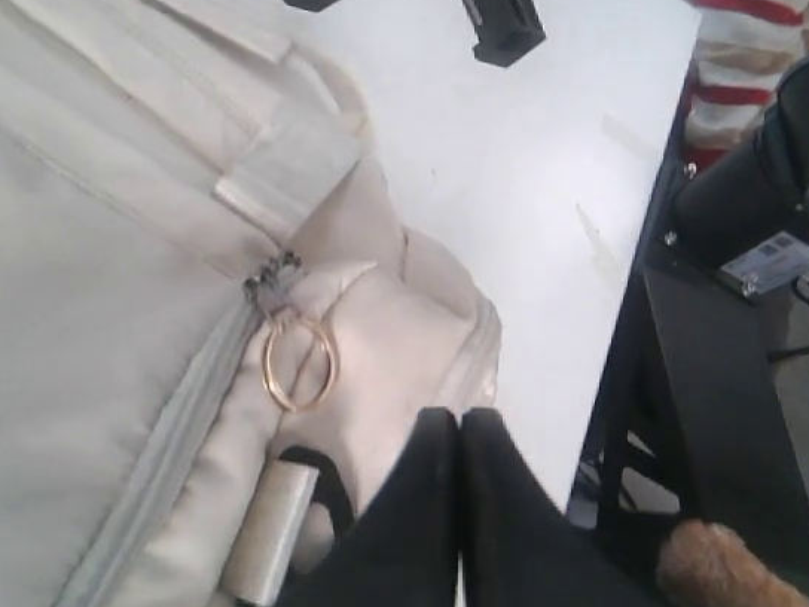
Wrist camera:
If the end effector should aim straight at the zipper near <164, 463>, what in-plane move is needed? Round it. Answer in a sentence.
Depth aside, aligning with the zipper near <164, 463> needs a move of 3 inches left and 2 inches down.
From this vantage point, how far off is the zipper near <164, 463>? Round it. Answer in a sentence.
The zipper near <164, 463> appears at a camera distance of 8 inches.
